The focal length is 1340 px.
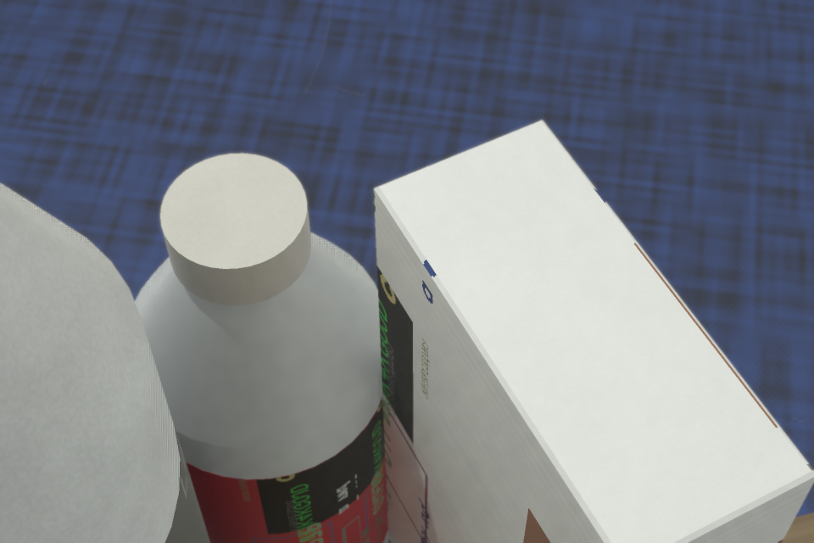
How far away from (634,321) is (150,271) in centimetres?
24.9

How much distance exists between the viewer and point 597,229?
0.809 ft

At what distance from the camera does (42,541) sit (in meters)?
0.19

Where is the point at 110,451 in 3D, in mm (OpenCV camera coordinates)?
(-44, 27, 199)

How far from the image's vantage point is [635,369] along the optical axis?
0.23m

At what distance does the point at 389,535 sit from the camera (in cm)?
38.0

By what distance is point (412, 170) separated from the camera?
0.47m

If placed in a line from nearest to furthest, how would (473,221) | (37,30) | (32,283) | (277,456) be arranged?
(32,283)
(473,221)
(277,456)
(37,30)

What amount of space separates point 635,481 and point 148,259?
26.9cm

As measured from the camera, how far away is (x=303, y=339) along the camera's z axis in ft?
0.94

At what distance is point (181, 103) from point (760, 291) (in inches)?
8.58

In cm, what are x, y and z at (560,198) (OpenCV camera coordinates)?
(2.9, -1.4, 25.1)

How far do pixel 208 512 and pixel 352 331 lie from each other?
65 mm

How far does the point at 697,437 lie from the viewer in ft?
0.73

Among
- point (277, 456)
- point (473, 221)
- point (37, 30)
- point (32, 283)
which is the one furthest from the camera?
point (37, 30)

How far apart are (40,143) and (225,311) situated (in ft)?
0.76

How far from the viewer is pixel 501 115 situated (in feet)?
1.60

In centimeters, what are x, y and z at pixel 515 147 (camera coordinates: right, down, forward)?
(2.1, -2.4, 25.8)

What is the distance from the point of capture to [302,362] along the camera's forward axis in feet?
0.95

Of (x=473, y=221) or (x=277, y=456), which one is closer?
(x=473, y=221)

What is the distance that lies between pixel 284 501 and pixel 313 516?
13 millimetres

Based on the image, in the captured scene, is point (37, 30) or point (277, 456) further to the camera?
point (37, 30)

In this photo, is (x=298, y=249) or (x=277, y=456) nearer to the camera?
(x=298, y=249)
